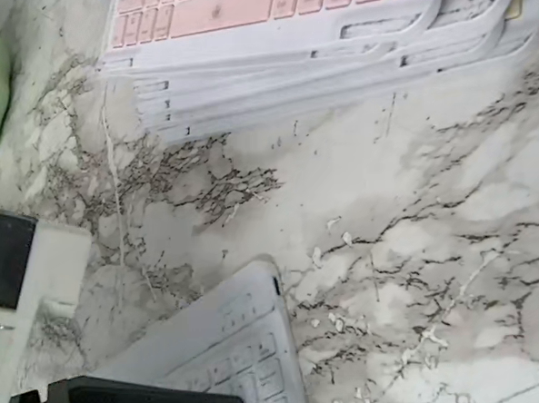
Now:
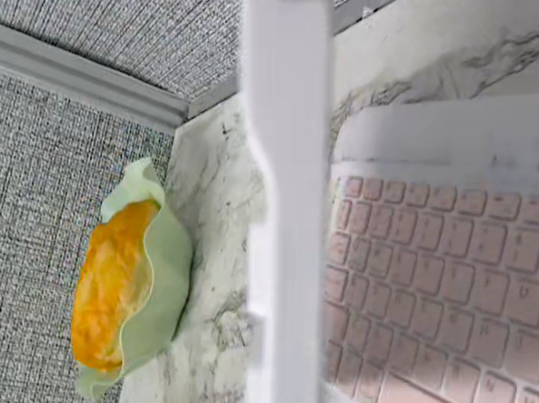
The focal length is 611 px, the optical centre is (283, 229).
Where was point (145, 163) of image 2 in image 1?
out of view
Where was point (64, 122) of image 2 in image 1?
out of view
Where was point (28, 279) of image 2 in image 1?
out of view
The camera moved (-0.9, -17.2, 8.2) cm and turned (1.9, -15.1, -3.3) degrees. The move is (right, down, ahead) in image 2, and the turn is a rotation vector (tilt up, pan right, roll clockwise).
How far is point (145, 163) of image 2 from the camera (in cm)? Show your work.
In image 1: out of view, so can't triangulate
Depth by eye ≈ 60.5 cm
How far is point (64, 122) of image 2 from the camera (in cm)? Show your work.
In image 1: out of view, so can't triangulate
Depth by eye ≈ 77.5 cm
